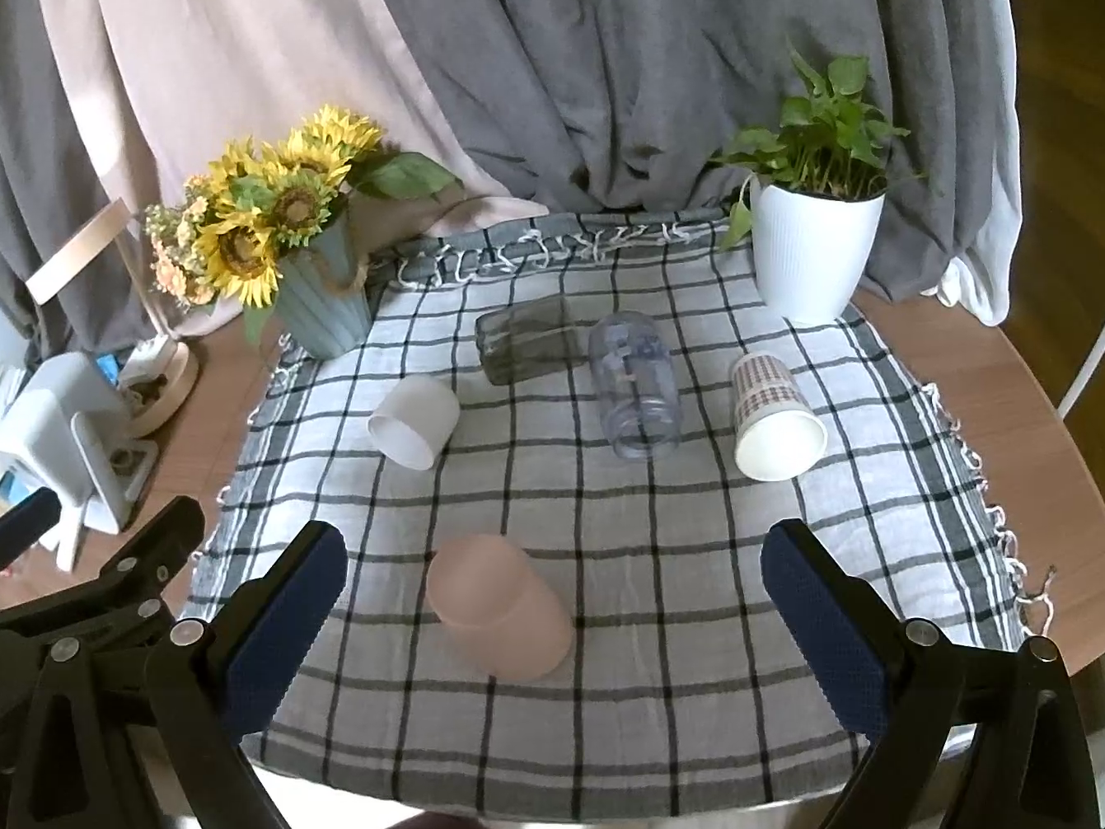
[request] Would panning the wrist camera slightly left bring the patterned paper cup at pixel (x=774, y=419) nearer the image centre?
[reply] No
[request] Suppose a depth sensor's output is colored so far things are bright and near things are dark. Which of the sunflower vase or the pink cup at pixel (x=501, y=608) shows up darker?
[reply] The pink cup
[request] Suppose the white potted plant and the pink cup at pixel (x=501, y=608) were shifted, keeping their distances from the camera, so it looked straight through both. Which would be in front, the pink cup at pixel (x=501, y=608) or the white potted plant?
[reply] The pink cup
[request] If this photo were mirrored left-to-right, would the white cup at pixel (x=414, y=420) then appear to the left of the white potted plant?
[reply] No
